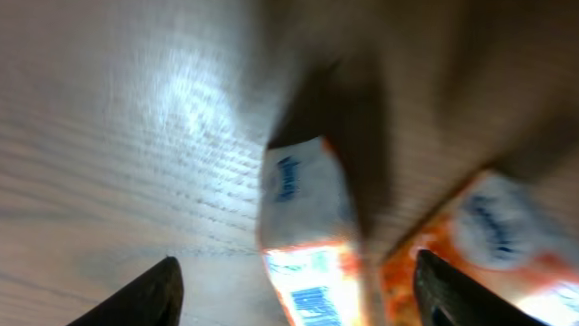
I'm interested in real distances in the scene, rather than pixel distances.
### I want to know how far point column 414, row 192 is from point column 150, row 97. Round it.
Roughly 11 cm.

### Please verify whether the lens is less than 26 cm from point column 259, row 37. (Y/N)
Y.

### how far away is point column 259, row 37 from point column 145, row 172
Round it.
Roughly 7 cm.

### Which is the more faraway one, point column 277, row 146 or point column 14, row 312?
Point column 14, row 312.

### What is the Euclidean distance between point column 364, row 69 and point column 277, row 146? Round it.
Roughly 4 cm.

